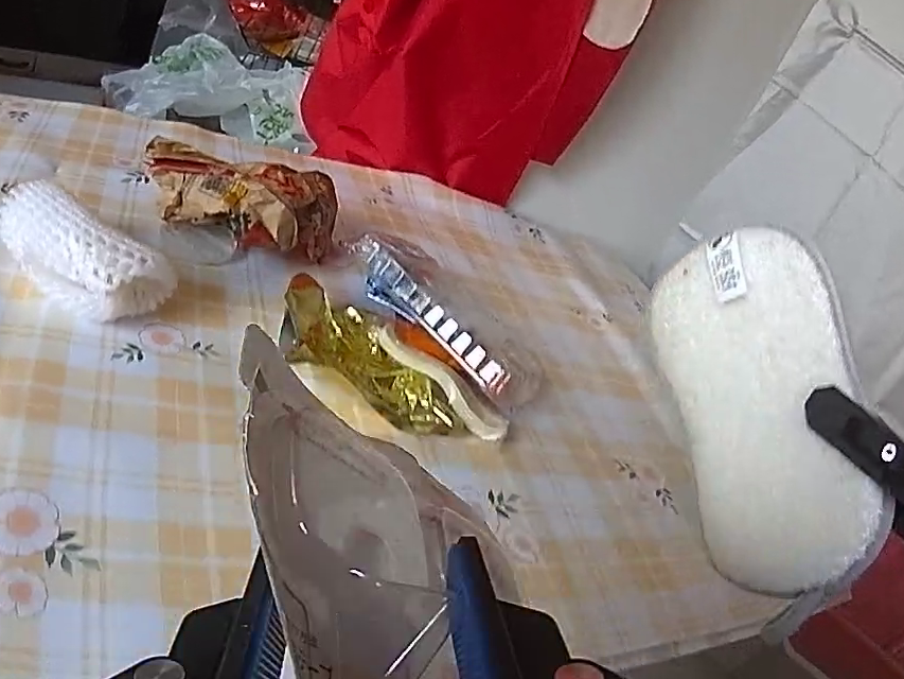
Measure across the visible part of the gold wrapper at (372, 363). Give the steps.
Actual size ≈ 14.1 cm
Endpoints: (287, 310), (457, 417)
Size in pixels = √((457 − 287)² + (417 − 310)²) = 201 px
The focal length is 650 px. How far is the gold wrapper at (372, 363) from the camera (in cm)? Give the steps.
Distance = focal length × actual size ÷ size in pixels = 650 × 14.1 ÷ 201 = 45.6 cm
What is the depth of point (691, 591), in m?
0.437
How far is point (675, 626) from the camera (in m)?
0.403
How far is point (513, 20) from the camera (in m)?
0.630
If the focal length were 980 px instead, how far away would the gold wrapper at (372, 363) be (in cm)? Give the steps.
Distance = focal length × actual size ÷ size in pixels = 980 × 14.1 ÷ 201 = 68.7 cm
